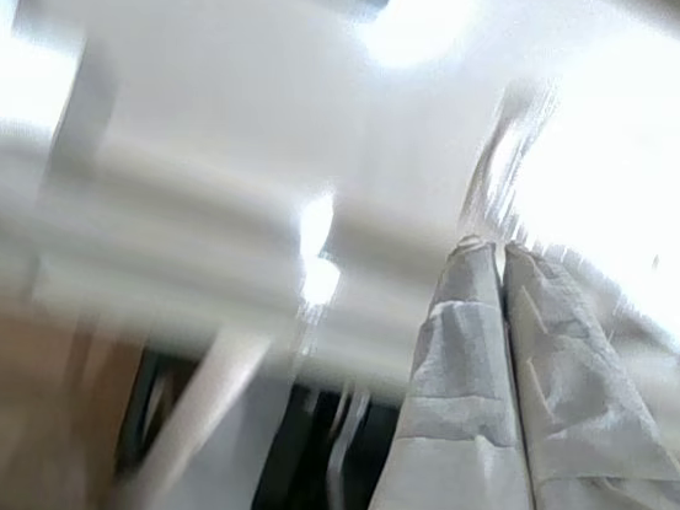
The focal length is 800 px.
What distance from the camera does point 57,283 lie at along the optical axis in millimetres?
353

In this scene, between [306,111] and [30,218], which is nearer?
[30,218]

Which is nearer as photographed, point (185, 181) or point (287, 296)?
point (287, 296)

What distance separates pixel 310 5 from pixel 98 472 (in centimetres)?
69.8

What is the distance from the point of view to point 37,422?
100.6cm

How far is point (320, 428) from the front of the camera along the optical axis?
33.91 inches

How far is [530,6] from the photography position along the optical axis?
23.23 inches

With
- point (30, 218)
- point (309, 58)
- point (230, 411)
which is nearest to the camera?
point (30, 218)

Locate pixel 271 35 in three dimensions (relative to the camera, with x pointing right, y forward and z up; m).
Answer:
(-0.044, 0.555, 0.145)

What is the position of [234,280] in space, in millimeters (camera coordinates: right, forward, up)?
(-49, 395, -13)

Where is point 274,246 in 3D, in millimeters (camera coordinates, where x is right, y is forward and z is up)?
(-44, 577, 5)

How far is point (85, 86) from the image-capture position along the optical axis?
537 millimetres

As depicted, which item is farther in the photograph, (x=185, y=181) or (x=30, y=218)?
(x=185, y=181)

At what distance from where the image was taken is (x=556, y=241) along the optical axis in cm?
59.5

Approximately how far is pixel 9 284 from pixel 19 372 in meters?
0.701

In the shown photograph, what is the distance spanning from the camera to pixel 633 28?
0.612 meters

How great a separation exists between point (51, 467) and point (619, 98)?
0.800m

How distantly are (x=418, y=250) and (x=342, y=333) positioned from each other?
224mm

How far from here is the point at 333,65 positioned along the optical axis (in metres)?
0.569

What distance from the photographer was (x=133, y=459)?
82.8 centimetres

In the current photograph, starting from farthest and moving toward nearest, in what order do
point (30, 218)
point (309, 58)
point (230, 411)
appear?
point (230, 411) > point (309, 58) > point (30, 218)

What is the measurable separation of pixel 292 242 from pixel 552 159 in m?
0.201

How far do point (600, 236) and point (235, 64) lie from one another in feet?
0.972
